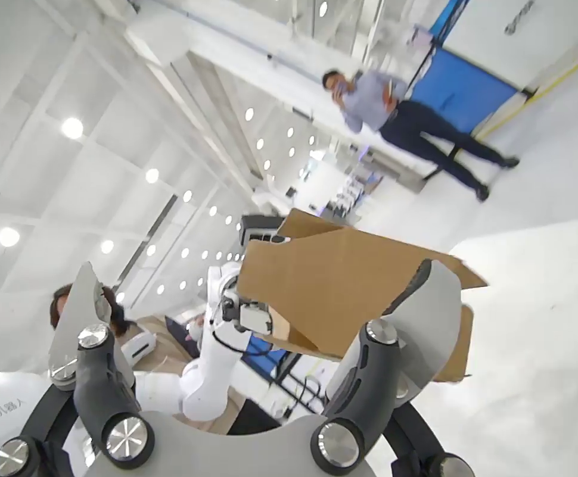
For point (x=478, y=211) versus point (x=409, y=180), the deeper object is point (x=409, y=180).
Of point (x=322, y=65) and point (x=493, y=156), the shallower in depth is point (x=493, y=156).
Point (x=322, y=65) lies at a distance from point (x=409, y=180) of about 7.6 ft.
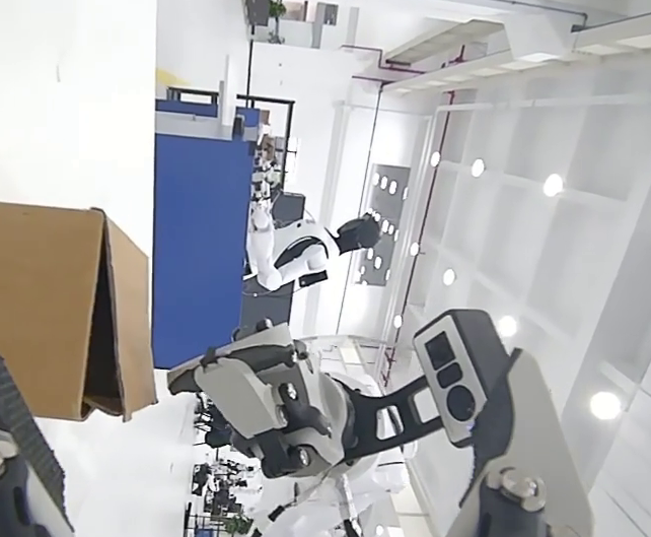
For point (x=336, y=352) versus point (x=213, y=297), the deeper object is point (x=336, y=352).
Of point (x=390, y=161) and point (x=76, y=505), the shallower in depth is point (x=76, y=505).
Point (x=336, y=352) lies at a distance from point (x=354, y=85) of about 12.9 ft.
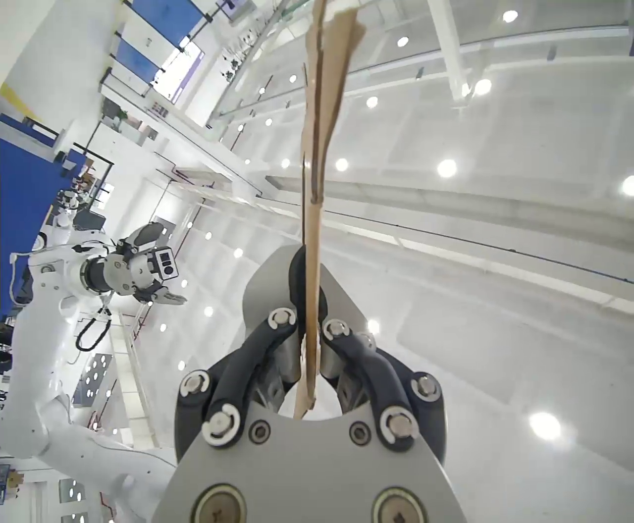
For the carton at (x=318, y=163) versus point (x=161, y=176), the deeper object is point (x=161, y=176).
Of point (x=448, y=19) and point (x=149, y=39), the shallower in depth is point (x=448, y=19).
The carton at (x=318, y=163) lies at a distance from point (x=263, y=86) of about 26.6 ft.
